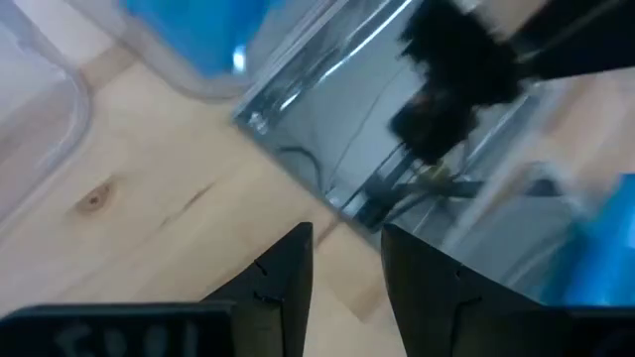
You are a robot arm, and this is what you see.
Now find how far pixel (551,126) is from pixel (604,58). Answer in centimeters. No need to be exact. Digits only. 7
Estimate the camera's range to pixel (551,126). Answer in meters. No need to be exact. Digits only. 0.20
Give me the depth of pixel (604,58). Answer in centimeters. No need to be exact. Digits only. 13
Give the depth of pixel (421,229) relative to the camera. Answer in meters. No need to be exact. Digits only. 0.17
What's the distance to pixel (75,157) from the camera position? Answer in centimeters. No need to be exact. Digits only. 14
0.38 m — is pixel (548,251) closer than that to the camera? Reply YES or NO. YES.
